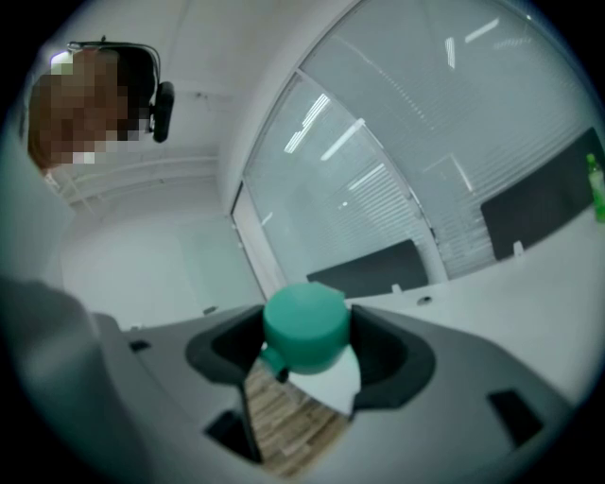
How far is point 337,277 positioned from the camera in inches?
35.38

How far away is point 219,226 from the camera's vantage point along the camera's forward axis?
2250mm

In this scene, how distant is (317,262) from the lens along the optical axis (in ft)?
3.48

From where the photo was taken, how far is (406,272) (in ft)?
1.91

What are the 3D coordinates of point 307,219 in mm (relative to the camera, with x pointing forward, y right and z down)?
(1032, 24, -136)

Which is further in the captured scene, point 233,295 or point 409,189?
point 233,295

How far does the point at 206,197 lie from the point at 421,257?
10.764ft

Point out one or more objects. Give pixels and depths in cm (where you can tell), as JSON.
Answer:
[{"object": "lid", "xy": [304, 322], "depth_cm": 7.5}, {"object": "floor", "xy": [288, 426]}]

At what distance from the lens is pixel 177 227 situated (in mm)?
1876

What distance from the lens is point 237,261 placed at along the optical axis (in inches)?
86.36

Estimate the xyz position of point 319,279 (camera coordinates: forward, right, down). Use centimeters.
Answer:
(103.4, 11.0, 30.8)

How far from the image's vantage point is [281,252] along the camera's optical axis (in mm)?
1387

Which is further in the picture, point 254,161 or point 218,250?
point 218,250

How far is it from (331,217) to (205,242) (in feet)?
6.98

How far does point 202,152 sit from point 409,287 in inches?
138.39

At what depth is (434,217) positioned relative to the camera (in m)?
0.48

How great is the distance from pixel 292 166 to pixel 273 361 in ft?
3.72

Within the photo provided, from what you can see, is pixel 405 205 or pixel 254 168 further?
pixel 254 168
